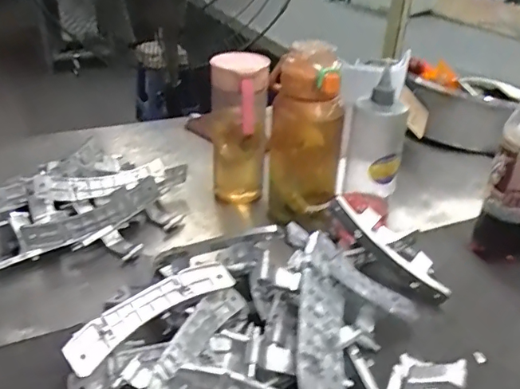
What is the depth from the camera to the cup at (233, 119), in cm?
66.6
